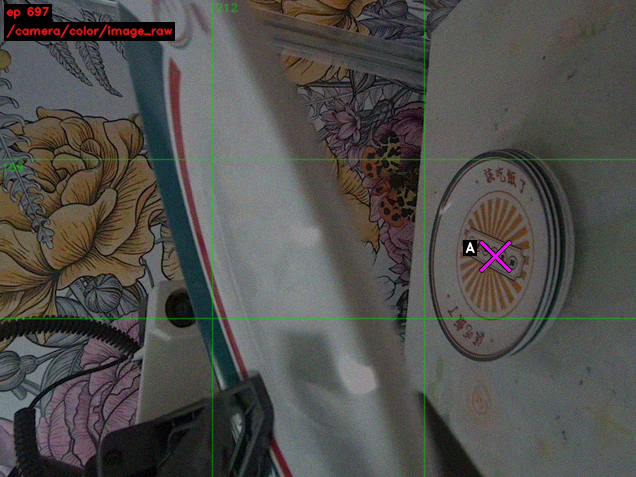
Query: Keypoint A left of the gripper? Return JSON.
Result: {"value": false}
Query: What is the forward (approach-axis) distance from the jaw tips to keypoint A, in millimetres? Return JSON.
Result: {"value_mm": 227}
